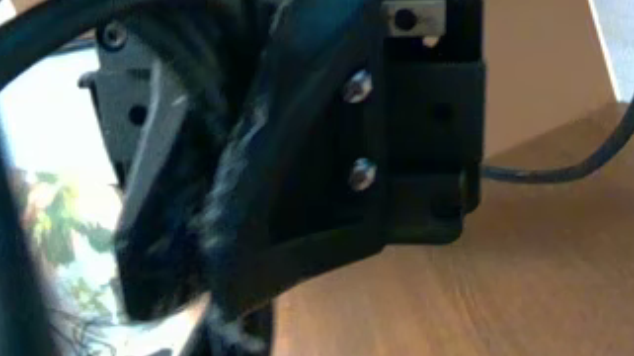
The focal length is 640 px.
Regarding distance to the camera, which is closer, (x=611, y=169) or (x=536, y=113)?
(x=611, y=169)

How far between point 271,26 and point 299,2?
0.011 m

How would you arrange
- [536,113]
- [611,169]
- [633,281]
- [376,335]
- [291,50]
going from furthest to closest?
[536,113]
[611,169]
[376,335]
[633,281]
[291,50]

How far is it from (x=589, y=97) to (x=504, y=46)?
182mm

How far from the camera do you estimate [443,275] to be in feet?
2.703

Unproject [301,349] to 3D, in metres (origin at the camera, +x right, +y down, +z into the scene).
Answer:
(-0.018, 0.211, 0.815)

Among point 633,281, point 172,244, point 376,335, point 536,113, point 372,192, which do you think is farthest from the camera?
point 536,113

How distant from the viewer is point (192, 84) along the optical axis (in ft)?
0.366

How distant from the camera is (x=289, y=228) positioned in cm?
13.3

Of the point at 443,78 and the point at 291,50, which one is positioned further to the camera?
the point at 443,78

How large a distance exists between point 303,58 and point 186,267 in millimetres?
46

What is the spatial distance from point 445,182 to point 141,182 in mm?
85

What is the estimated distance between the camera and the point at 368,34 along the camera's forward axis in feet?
0.459

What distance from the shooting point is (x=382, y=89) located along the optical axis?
0.148 metres

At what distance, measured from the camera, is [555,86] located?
1045 millimetres

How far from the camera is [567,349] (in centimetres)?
62.3

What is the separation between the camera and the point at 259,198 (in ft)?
0.343

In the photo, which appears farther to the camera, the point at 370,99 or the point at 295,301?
the point at 295,301

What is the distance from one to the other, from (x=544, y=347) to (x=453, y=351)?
0.097 meters

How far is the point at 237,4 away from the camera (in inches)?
4.61

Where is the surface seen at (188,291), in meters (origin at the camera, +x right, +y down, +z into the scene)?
(-0.020, 0.018, 0.105)

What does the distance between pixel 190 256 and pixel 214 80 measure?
31mm

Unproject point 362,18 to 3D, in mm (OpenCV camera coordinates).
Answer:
(10, -34, 136)
